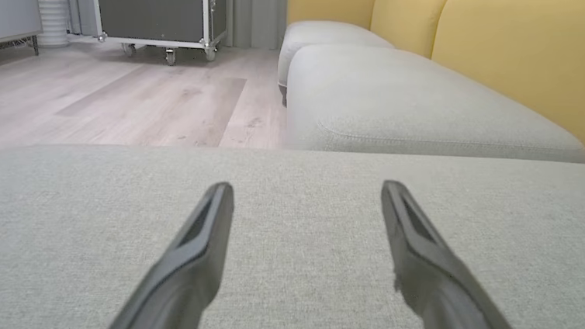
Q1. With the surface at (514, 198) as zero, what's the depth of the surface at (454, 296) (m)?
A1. approx. -0.296 meters

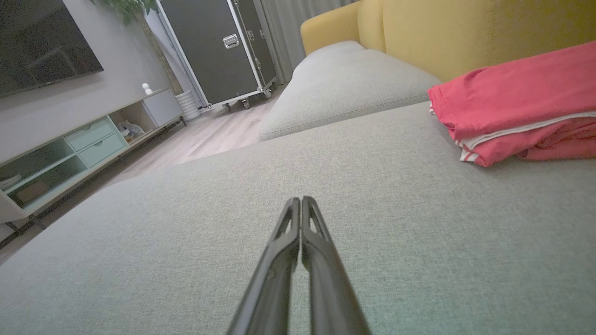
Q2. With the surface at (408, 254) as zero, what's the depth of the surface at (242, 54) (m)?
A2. approx. 2.191 meters

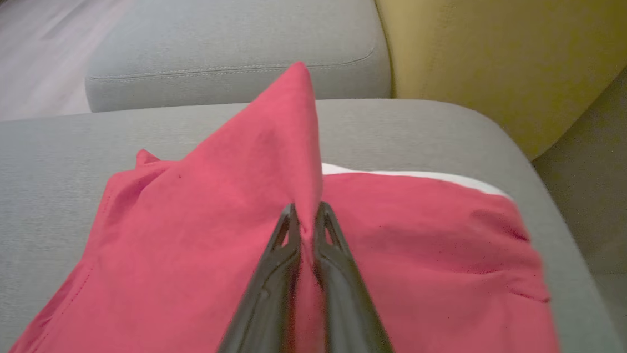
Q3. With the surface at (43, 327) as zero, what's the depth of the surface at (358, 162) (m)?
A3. approx. 0.101 meters

